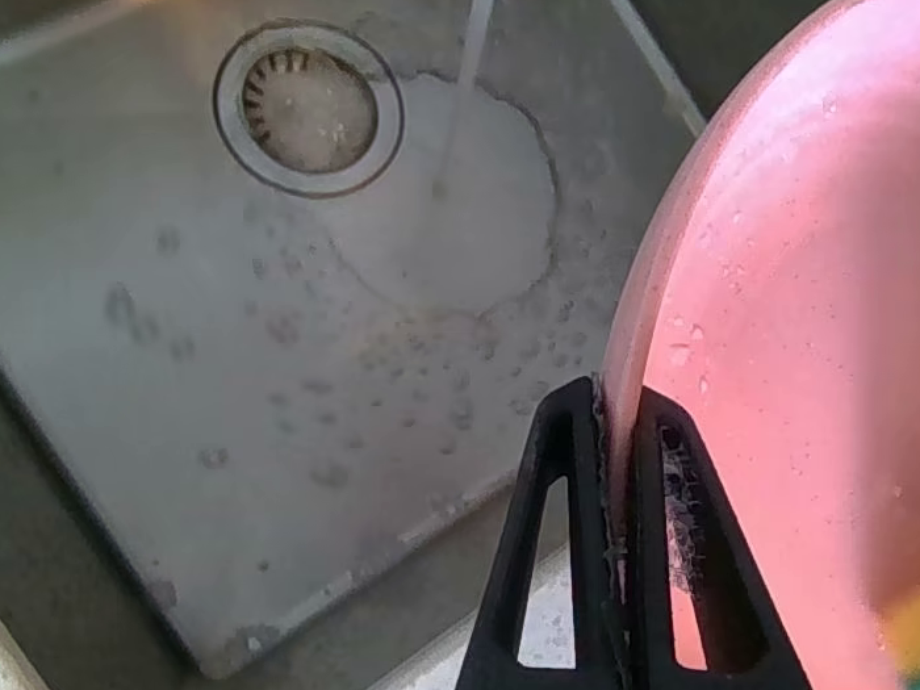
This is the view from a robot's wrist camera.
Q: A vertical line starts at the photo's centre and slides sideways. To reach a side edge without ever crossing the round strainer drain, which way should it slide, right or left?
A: right
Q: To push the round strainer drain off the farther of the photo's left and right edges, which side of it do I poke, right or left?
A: left
